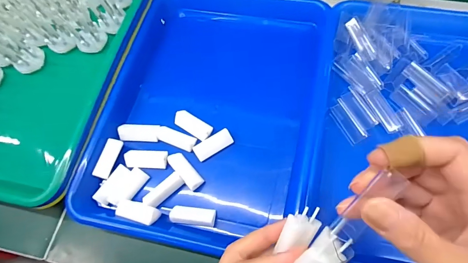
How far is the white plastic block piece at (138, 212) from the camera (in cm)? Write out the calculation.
Edge pixels: (117, 205), (158, 218)
Actual size: about 4.5 cm
Size in the image = sqrt((158 - 117)^2 + (218 - 205)^2) = 43 px
Focal length: about 280 px
Distance from the camera = focal length * actual size / size in the image = 280 * 4.5 / 43 = 29.3 cm
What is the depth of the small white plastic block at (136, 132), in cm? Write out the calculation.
Edge pixels: (117, 130), (158, 131)
Actual size: about 5.0 cm
Size in the image = sqrt((158 - 117)^2 + (131 - 130)^2) = 41 px
Distance from the camera = focal length * actual size / size in the image = 280 * 5.0 / 41 = 34.1 cm
